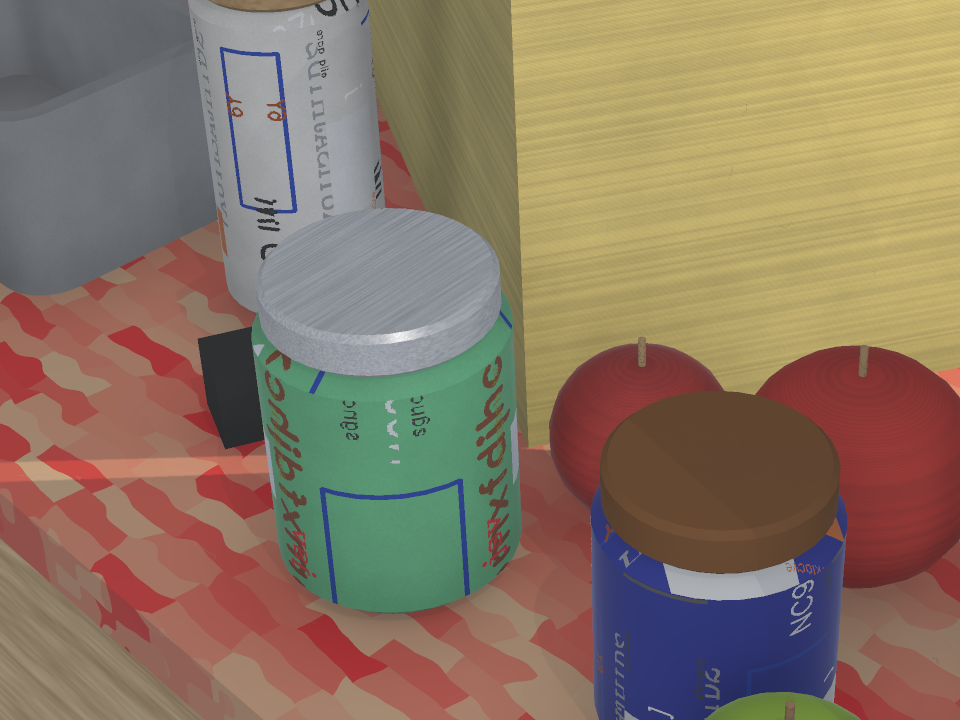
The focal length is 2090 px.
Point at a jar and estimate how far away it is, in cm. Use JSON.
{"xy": [715, 557], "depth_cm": 54.9}
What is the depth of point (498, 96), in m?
0.677
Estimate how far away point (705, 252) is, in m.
0.704
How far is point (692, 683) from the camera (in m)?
0.573
